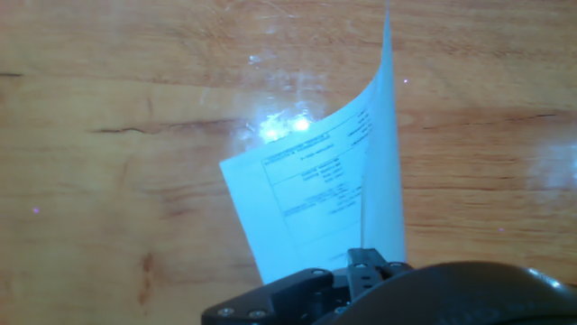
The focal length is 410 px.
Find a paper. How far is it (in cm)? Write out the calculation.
Location: (301, 199)
Opposite edges: (241, 154), (395, 143)
Apparent size = √((395 - 241)² + (154 - 143)²) = 154 px
True size ≈ 15.9 cm
Distance from the camera = focal length × true size / apparent size = 410 × 15.9 / 154 = 42.3 cm
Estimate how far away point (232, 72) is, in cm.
43.6
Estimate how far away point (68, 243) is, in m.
0.428
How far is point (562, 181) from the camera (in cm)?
39.8
